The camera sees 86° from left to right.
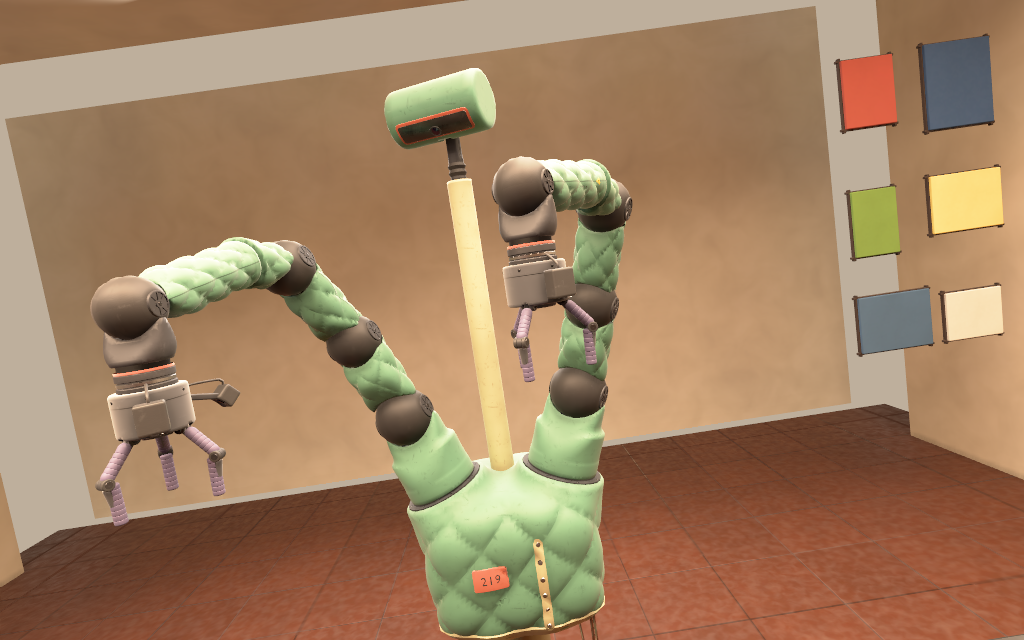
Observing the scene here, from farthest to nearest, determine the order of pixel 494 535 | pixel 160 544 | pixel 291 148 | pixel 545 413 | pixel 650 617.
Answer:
pixel 291 148 → pixel 160 544 → pixel 650 617 → pixel 545 413 → pixel 494 535

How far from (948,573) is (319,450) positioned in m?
4.35

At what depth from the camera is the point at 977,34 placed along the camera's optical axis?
9.995ft

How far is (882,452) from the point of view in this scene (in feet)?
12.49

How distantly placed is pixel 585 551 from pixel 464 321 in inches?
149.14

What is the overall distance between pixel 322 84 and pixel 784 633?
4.80 meters

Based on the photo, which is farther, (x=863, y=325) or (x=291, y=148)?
(x=291, y=148)

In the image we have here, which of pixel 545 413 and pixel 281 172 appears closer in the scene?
pixel 545 413

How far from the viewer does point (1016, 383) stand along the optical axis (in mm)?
3124

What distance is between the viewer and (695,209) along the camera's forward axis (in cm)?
473.1

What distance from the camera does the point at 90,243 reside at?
459.7cm

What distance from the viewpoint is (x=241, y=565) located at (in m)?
3.53

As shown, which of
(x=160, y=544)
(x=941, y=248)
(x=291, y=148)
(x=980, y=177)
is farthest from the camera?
(x=291, y=148)

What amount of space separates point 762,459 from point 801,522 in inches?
37.63

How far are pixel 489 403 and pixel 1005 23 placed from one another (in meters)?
3.61

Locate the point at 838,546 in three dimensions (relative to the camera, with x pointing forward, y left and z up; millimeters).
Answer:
(2783, -1663, -1153)

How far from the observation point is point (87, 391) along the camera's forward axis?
15.435 feet

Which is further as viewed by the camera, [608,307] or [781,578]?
[781,578]

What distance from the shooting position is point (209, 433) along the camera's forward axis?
477.0 cm

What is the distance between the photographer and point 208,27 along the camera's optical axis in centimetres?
352.4

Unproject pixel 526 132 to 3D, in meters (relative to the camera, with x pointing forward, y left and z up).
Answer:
(4.629, -0.123, 1.588)

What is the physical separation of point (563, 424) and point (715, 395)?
13.703 ft

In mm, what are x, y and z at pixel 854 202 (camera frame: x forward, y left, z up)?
(2653, -1662, 570)
